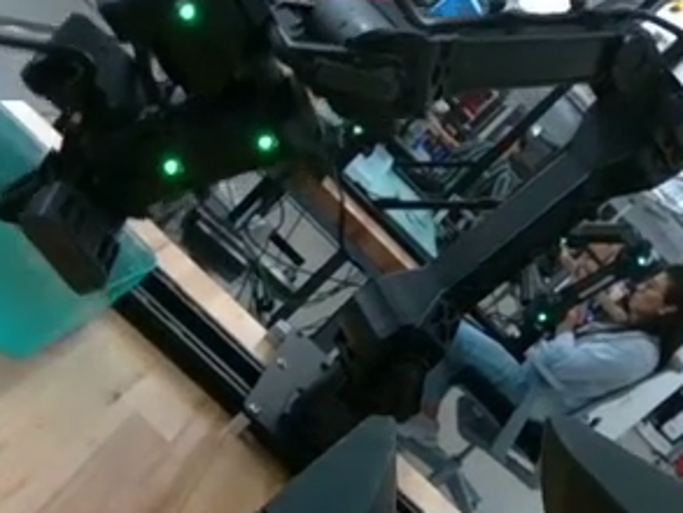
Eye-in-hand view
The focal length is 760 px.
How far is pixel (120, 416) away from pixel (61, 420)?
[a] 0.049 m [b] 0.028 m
a
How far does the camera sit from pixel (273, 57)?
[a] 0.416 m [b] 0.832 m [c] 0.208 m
a
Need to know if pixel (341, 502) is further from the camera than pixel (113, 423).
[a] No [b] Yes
a
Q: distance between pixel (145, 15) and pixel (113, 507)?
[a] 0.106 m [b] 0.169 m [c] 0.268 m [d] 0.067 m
c
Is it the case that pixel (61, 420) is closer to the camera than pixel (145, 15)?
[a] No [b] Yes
a
